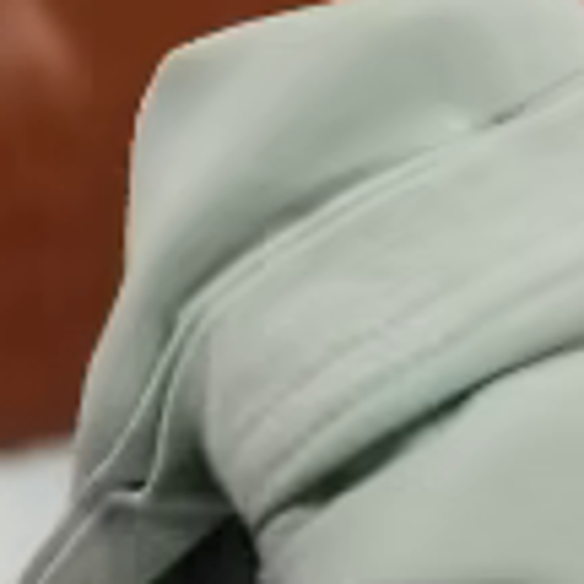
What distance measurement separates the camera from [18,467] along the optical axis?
0.584 meters

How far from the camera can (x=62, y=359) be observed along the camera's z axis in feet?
1.971

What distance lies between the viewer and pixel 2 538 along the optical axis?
570 mm

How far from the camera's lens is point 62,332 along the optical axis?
608mm

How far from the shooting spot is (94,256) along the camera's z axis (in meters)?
0.624
